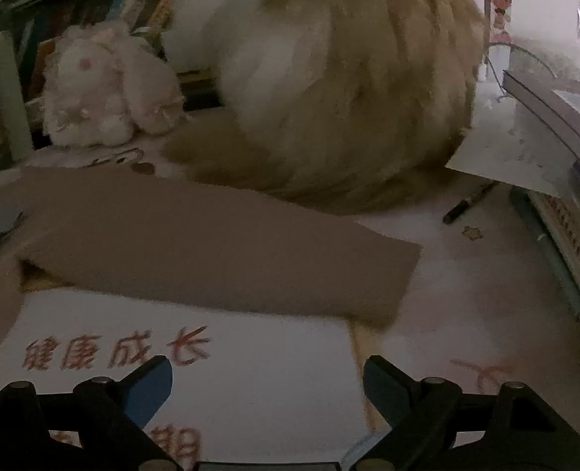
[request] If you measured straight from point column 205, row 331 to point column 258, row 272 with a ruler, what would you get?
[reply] Approximately 5.0 centimetres.
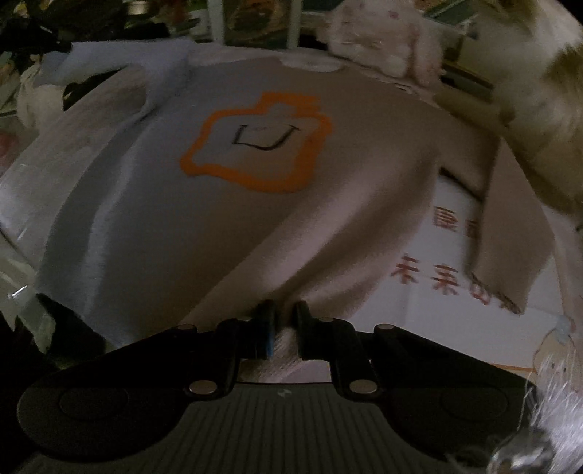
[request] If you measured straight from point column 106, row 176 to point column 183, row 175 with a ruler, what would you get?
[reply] Approximately 9.7 centimetres.
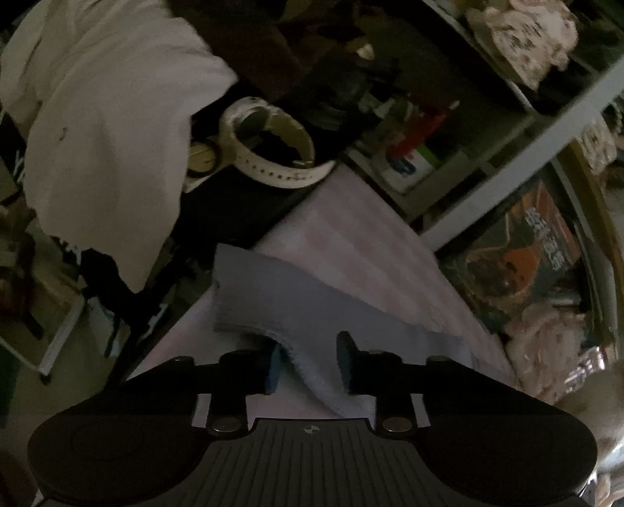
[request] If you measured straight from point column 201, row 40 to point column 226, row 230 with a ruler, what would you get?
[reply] Approximately 16.0 centimetres.
